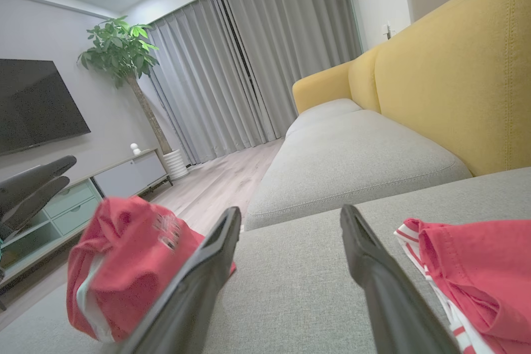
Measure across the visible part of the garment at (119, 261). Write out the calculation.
Physical size ≈ 15.5 cm
Edges: (71, 324), (163, 207)
Size in pixels = sqrt((163 - 71)^2 + (324 - 207)^2) = 149 px
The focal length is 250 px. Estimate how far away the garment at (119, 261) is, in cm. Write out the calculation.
Depth = focal length * physical size / size in pixels = 250 * 15.5 / 149 = 26.0 cm
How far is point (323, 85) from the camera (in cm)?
257.9
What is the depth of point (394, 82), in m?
1.036
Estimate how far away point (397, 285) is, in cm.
6.8
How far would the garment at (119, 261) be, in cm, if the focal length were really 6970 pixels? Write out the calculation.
Depth = focal length * physical size / size in pixels = 6970 * 15.5 / 149 = 725.1 cm
